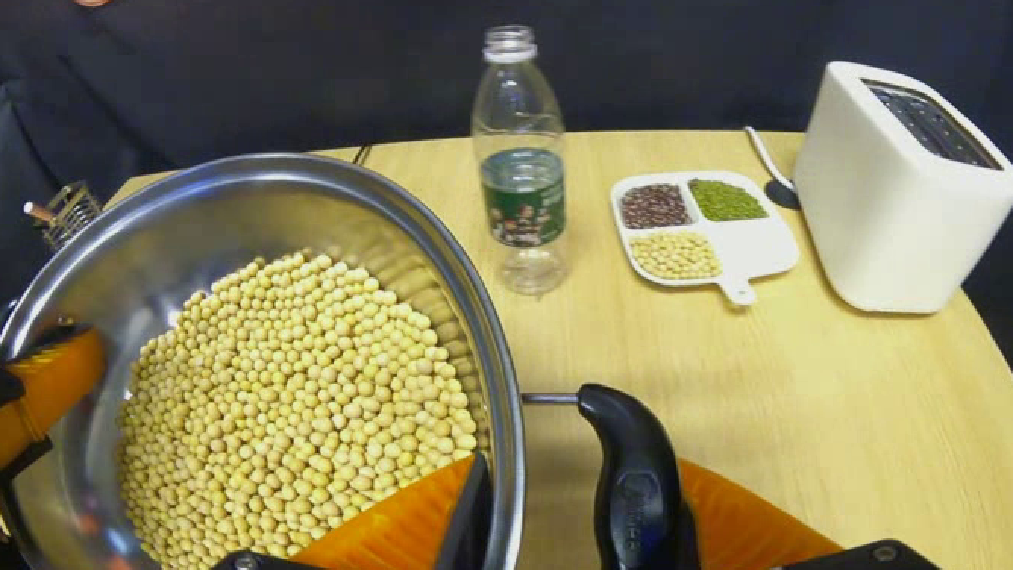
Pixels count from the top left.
1. Turn this photo 90° to the right: does the white toaster end up above or below the small bottle @ (516, 109)?
Below.
2. To line the white toaster up vertically with the small bottle @ (516, 109) in the picture, must the white toaster slide to the left?
Yes.
